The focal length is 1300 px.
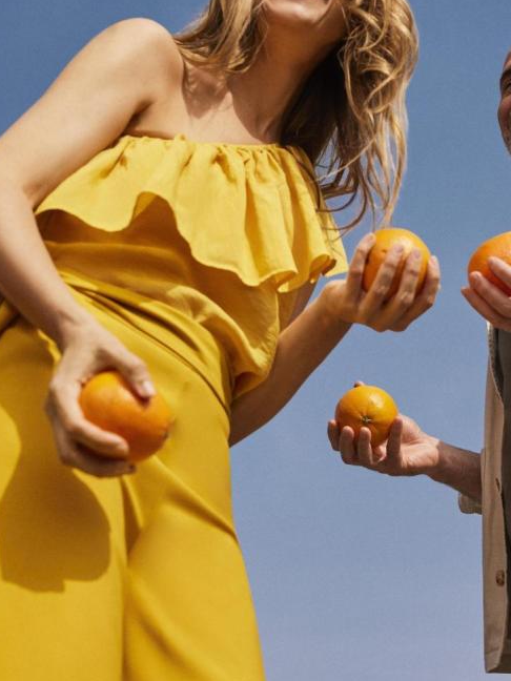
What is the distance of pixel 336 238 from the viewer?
13.1 feet

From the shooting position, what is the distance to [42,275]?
2.98 meters

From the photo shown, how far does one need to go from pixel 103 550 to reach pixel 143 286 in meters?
0.77

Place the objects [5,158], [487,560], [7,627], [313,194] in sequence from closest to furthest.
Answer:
[7,627] < [5,158] < [313,194] < [487,560]

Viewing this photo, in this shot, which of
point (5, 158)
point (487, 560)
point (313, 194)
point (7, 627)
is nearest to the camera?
point (7, 627)

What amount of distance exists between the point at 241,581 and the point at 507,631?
200 centimetres

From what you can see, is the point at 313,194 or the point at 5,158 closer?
the point at 5,158

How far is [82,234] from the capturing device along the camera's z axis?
3.37 m

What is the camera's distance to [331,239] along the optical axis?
395cm

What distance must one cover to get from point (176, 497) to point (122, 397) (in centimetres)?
44

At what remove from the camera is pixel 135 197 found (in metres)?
3.33

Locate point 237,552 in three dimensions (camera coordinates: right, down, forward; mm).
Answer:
(-44, 512, 3132)

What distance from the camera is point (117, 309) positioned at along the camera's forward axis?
3.22m

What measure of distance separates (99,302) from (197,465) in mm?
476

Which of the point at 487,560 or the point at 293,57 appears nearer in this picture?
the point at 293,57

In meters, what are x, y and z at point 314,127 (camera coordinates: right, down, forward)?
(0.20, -0.70, 4.28)

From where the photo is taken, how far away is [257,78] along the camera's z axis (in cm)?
402

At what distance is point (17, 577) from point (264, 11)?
207cm

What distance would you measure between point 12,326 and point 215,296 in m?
0.58

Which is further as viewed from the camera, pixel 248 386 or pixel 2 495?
pixel 248 386

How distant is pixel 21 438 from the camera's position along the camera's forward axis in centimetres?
293

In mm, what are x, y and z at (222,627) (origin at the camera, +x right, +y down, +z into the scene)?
(-75, 654, 2945)

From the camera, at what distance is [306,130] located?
4.26 m
